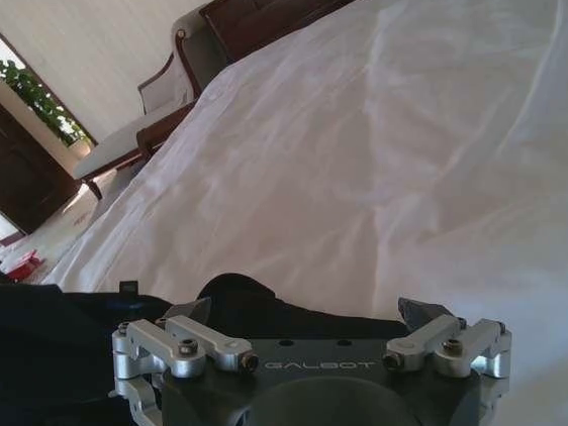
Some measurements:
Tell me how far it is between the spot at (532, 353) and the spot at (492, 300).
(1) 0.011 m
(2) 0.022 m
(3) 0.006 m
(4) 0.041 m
4

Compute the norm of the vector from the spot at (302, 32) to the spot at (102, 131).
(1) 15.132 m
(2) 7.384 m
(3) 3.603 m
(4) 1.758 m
3

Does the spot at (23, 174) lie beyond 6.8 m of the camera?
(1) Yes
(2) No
2

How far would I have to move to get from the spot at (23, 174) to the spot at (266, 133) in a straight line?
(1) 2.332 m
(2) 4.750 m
2

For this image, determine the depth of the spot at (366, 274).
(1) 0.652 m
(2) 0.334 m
2

